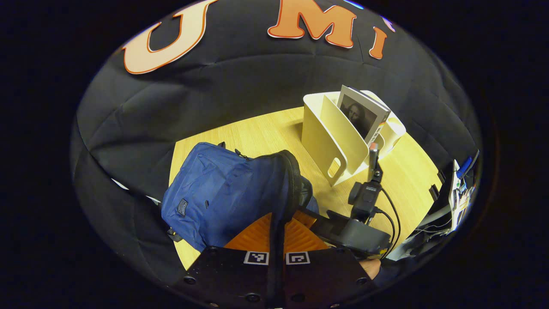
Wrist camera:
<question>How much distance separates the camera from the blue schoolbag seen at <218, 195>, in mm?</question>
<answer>300</answer>
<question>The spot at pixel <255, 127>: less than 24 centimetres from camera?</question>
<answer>No.</answer>
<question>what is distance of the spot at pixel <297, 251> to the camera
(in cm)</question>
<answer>7.1</answer>
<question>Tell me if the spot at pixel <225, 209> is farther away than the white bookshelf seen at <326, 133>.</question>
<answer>No.</answer>
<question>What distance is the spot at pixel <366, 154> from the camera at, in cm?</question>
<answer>30.2</answer>
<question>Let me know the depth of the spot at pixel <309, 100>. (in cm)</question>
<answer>38.7</answer>
